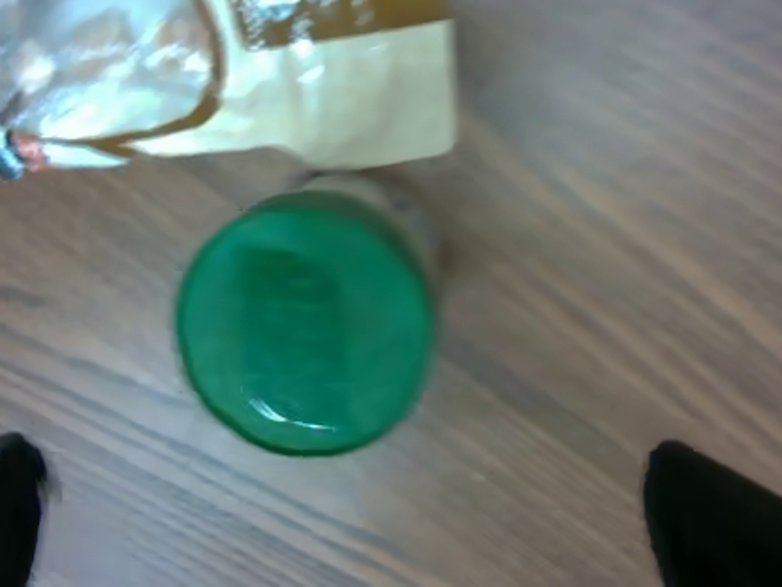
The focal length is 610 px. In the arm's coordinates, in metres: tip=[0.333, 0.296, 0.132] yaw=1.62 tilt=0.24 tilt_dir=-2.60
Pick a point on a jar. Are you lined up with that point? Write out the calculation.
Jar: at (307, 347)
Spot straight below the gripper: (383, 344)
Error right in the picture ≈ -0.019 m
Error up in the picture ≈ -0.002 m
Picture right, in the arm's axes = (cos(yaw), sin(yaw)) = (cos(1.62), sin(1.62)) = (-0.049, 0.999)
Picture up, in the arm's axes = (-sin(yaw), cos(yaw)) = (-0.999, -0.049)
Move = error right · picture right + error up · picture up = -0.019 · (-0.049, 0.999) + (-0.002) · (-0.999, -0.049) = (0.003, -0.019) m
Target = tip + move = (0.333, 0.296) + (0.003, -0.019) = (0.336, 0.277) m
Distance to move = √(0.003² + (-0.019)²) = 0.019 m
Lined up (within 0.02 m)? 0.019 < 0.02, so yes
